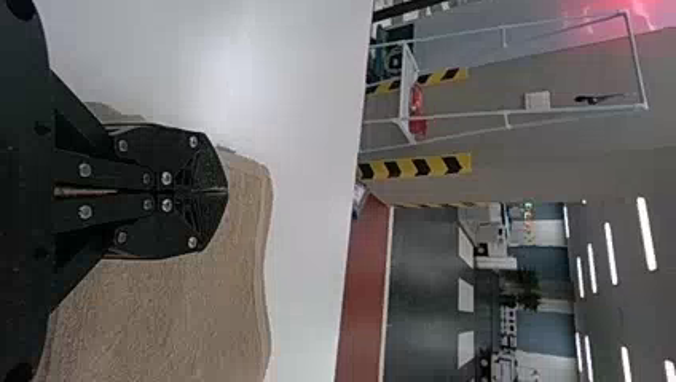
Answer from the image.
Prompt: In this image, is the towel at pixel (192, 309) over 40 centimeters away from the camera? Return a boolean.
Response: False

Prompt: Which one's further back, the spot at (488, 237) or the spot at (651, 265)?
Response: It would be the spot at (488, 237).

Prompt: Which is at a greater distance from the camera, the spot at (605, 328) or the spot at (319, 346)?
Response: It would be the spot at (605, 328).

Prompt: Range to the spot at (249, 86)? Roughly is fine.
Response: Looks like 36 centimeters.

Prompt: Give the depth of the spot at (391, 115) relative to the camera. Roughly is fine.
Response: 236 centimeters, roughly.

